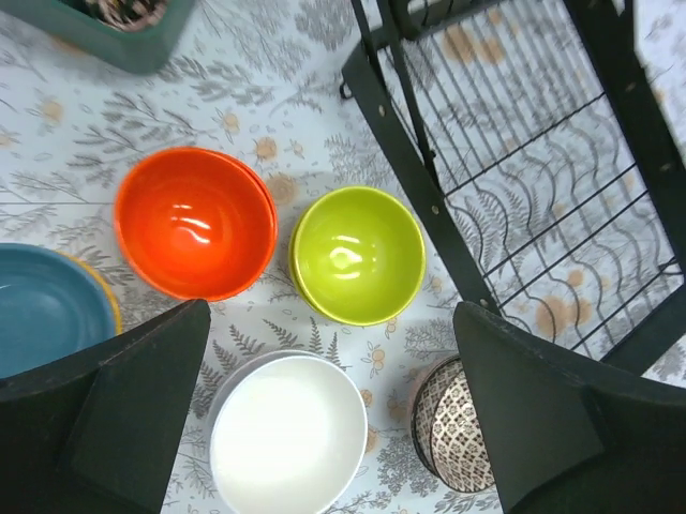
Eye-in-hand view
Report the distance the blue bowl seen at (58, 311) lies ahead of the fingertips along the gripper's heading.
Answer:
About 78 mm.
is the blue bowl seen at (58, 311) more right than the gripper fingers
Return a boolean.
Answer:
false
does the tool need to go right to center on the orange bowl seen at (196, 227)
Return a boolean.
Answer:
false
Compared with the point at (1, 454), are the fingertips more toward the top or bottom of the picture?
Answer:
The fingertips are closer to the top edge than the point at (1, 454).
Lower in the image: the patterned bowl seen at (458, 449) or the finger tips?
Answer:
The patterned bowl seen at (458, 449) is lower in the image.
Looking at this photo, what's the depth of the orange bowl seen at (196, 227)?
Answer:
I'd say 319 mm.
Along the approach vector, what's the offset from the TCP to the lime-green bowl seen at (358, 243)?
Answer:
178 mm or so.
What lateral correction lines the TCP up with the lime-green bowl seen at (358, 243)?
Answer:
Probably 22 mm right.
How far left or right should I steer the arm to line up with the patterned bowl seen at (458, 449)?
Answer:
102 mm right, more or less.
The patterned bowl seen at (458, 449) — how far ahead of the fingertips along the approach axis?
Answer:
About 19 mm along the axis.
